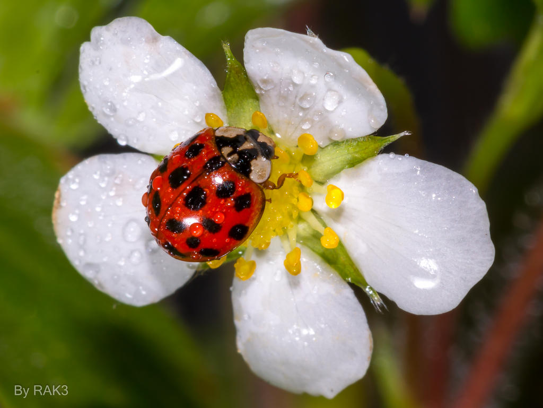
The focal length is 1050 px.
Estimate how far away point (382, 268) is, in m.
0.046
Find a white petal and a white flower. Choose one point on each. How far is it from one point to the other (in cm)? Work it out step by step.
White petal: at (412, 230), depth ~ 4.5 cm
White flower: at (271, 304), depth ~ 4.8 cm
Difference across the image ~ 0.7 cm
Depth difference = 4.8 - 4.5 = 0.3 cm
Distance = sqrt(difference across the image**2 + depth difference**2) = sqrt(0.7**2 + 0.3**2) = 0.8 cm
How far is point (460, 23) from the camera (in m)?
0.063
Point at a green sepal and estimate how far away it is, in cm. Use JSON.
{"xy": [345, 155], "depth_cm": 4.7}
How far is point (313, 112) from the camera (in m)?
0.047
